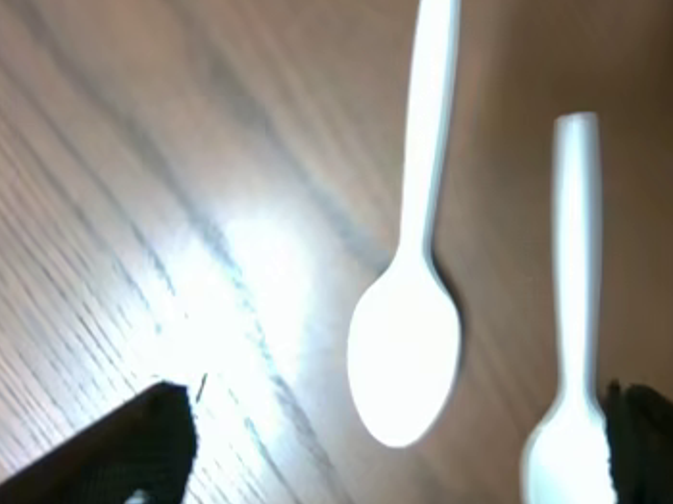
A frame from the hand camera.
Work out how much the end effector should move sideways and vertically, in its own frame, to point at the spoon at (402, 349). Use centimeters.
right 0.4, down 7.8
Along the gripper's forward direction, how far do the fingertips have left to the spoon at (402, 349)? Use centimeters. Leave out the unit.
11.0
